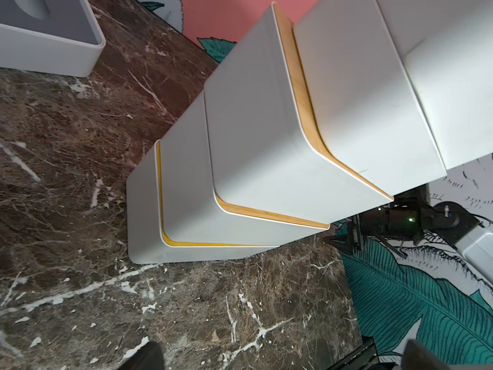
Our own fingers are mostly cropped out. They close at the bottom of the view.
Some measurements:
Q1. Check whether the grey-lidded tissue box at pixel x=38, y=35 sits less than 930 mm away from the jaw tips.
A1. yep

